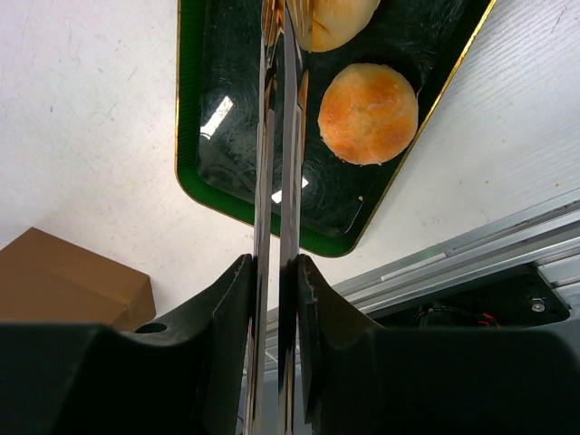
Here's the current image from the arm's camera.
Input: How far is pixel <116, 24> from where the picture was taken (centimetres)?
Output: approximately 28.3 cm
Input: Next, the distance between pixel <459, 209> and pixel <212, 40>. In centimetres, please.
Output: approximately 23.4 cm
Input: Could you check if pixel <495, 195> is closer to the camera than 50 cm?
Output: yes
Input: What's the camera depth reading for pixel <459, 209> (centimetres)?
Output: approximately 28.8 cm
